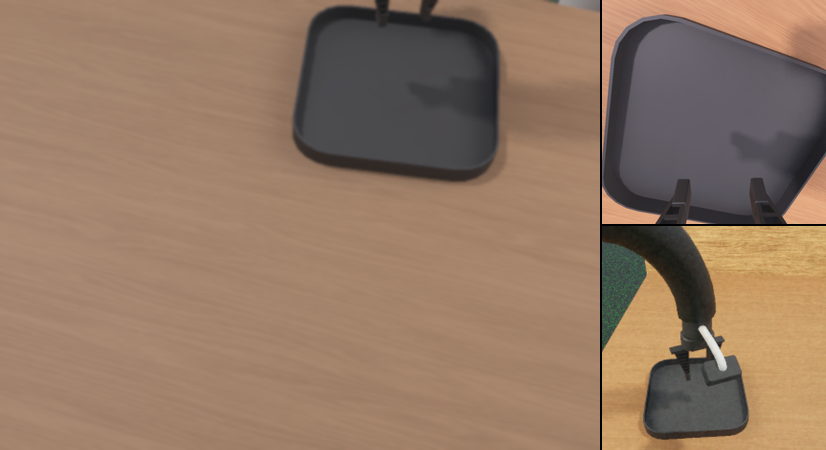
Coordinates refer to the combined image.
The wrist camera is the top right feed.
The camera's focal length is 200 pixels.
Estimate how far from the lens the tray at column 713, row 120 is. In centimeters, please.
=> 23.1 cm.
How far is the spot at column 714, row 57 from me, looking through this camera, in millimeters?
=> 199 mm.
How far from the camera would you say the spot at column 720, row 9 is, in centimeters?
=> 18.3 cm.
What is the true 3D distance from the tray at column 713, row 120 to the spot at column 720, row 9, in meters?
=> 0.114 m.
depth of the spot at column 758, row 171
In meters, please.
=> 0.266 m.
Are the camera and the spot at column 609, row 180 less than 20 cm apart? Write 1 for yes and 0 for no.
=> 0
